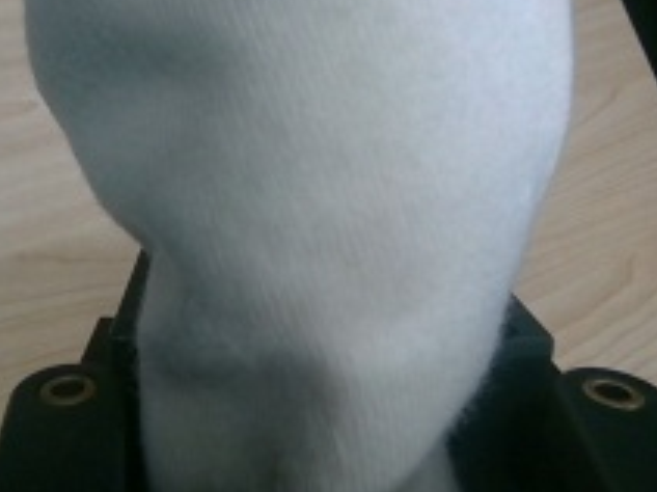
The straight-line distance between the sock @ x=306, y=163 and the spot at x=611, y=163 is 40.1 cm.
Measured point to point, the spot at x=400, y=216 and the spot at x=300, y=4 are 2.0 cm apart.
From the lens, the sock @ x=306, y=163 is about 5.9 cm away.
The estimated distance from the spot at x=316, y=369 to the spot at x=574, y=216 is 35.9 cm.
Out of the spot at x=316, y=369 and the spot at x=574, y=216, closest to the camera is the spot at x=316, y=369.
